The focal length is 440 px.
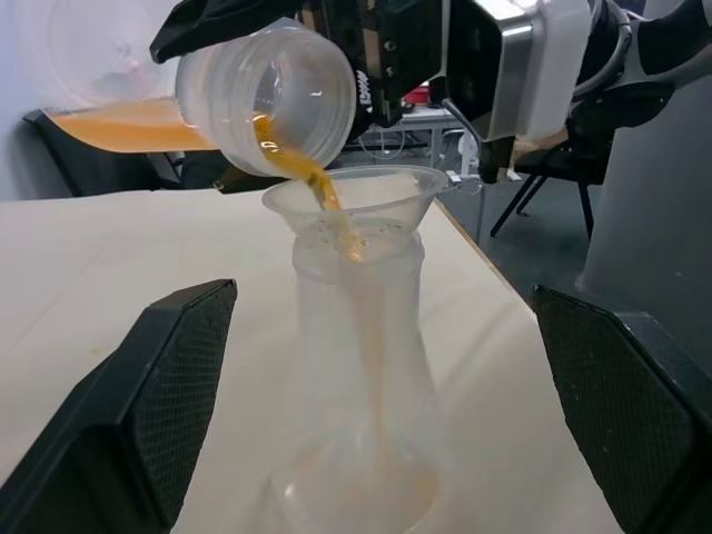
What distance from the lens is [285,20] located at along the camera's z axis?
0.14m

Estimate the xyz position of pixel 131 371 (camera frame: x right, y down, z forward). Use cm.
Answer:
(-3.2, 1.5, 6.2)

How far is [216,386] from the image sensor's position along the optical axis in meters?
0.09

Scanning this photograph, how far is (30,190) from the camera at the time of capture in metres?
0.88

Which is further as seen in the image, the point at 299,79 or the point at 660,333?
the point at 299,79

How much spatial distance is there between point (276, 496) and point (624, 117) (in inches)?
11.86

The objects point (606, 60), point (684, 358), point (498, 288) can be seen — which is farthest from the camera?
point (498, 288)

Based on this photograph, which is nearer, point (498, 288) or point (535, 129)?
point (535, 129)

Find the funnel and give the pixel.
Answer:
(356, 201)

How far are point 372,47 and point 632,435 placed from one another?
0.14 m

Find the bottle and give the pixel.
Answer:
(356, 377)

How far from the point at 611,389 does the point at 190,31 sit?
0.449 feet

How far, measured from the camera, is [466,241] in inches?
20.06

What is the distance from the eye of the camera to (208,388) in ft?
0.27

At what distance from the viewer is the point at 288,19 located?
137 millimetres

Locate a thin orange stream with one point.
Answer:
(306, 168)

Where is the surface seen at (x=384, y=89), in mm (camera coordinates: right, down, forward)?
(11, -65, 157)

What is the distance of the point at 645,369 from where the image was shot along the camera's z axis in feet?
0.21

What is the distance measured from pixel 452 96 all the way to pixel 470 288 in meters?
0.28

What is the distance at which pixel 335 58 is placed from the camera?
14.3cm
